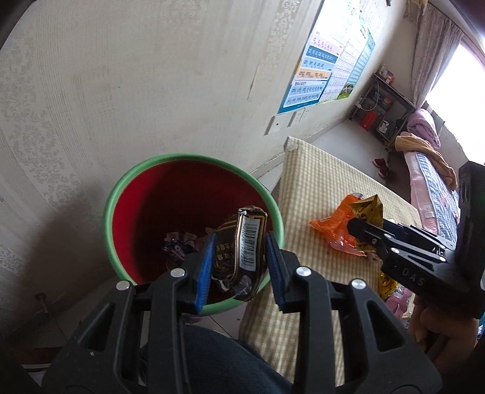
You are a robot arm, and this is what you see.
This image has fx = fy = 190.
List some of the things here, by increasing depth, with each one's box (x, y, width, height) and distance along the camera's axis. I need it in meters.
1. orange plastic wrapper: [309, 193, 57, 63]; 0.276 m
2. red green bucket: [104, 153, 180, 162]; 0.327 m
3. purple candy wrapper: [164, 232, 34, 31]; 0.383 m
4. wall socket: [265, 112, 28, 23]; 0.683 m
5. wall socket: [288, 107, 18, 20]; 0.776 m
6. calendar poster: [337, 34, 38, 65]; 0.910 m
7. red shoe: [379, 164, 10, 15]; 1.349 m
8. red shoe: [372, 158, 14, 10]; 1.412 m

